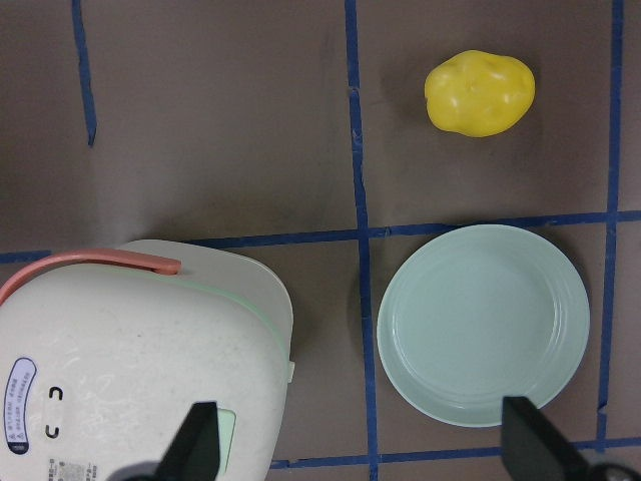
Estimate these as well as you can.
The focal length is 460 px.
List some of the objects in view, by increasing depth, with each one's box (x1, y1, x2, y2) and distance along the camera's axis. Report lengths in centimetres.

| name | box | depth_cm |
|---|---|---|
| white rice cooker | [0, 241, 293, 481] | 26.8 |
| yellow bell pepper | [425, 50, 535, 137] | 37.3 |
| light green plate | [378, 225, 590, 427] | 44.7 |

